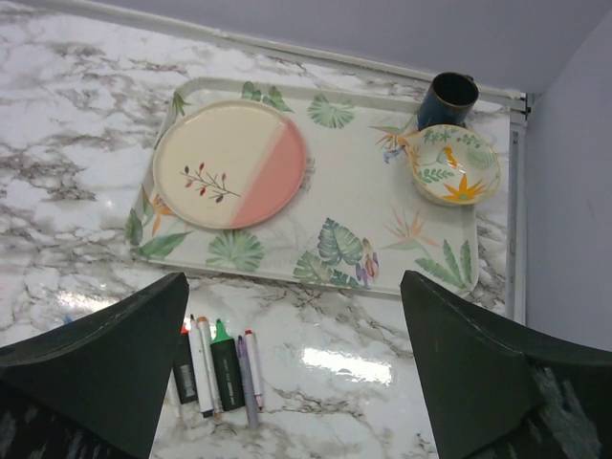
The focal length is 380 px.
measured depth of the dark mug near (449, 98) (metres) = 0.529
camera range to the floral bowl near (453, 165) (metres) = 0.525
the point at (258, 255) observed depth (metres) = 0.475
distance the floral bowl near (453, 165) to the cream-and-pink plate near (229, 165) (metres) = 0.312
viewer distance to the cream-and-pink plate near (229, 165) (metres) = 0.516
